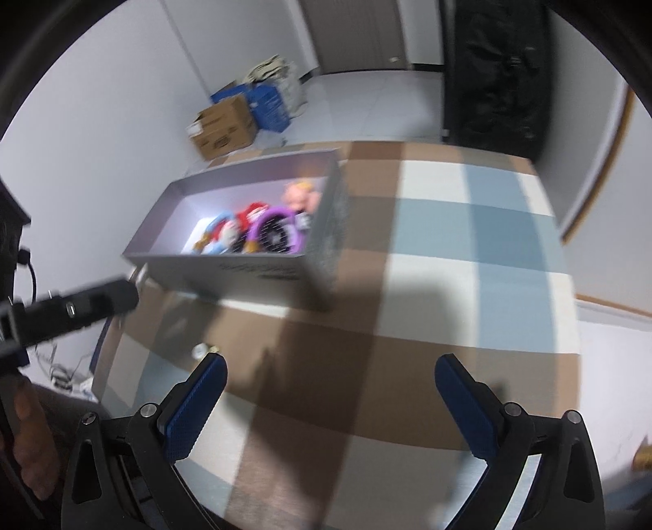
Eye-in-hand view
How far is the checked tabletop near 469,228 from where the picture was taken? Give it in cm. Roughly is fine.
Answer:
Approximately 17 cm
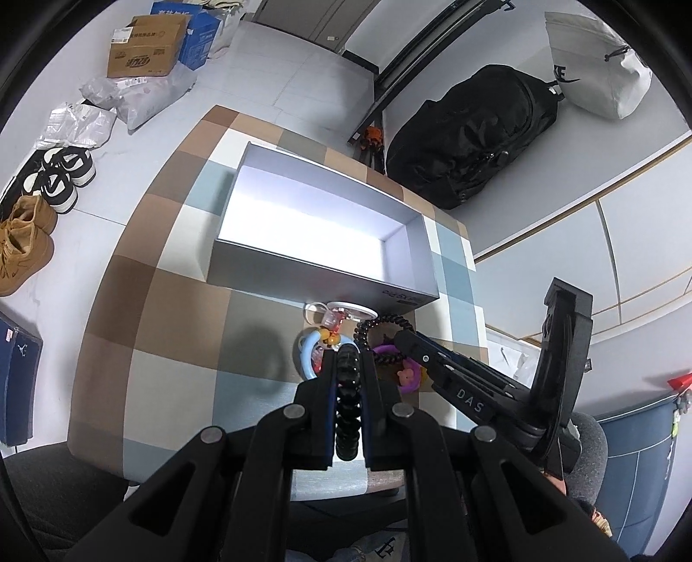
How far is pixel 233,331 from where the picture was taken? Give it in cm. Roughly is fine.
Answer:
Approximately 18 cm
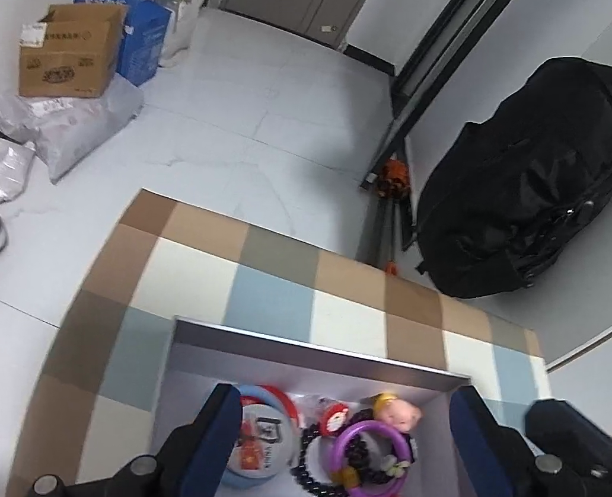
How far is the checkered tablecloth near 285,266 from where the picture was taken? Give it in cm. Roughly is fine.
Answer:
Approximately 29 cm
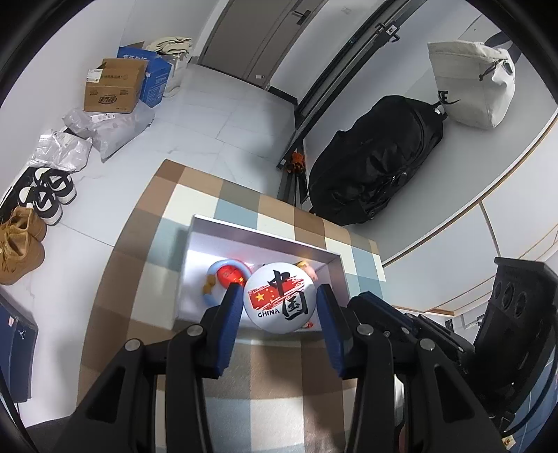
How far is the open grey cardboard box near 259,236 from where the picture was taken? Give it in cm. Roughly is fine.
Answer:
Approximately 22 cm
